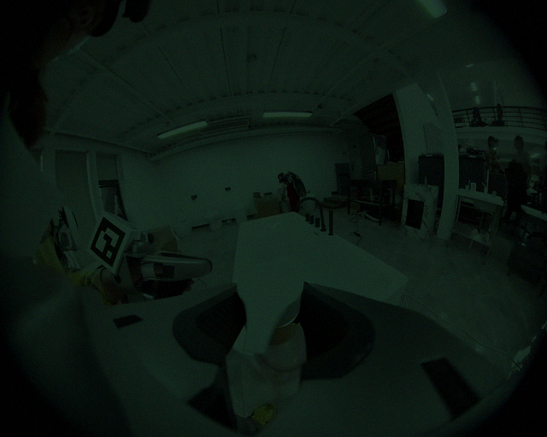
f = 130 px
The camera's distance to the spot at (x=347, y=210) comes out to 324 cm.
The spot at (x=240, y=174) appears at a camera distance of 384 cm.
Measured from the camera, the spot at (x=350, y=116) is 278 cm away.
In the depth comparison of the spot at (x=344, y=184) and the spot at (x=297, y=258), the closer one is the spot at (x=297, y=258).
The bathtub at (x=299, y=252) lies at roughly 141 cm from the camera.
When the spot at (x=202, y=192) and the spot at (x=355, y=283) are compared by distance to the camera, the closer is the spot at (x=355, y=283).
